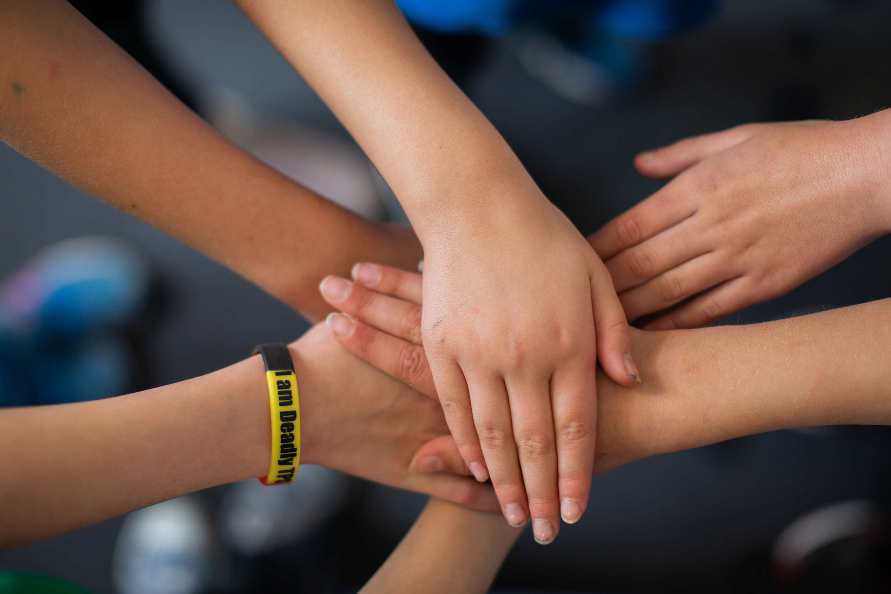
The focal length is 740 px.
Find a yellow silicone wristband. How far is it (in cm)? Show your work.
Location: (282, 415)
Opposite edges: (278, 344), (285, 483)
Size in the image = sqrt((285 - 278)^2 + (483 - 344)^2) = 139 px
Physical size: about 5.7 cm
Depth = focal length * physical size / size in the image = 740 * 5.7 / 139 = 30.3 cm
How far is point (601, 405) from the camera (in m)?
0.308
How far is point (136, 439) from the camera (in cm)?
27.2
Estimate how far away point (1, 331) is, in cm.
44.0
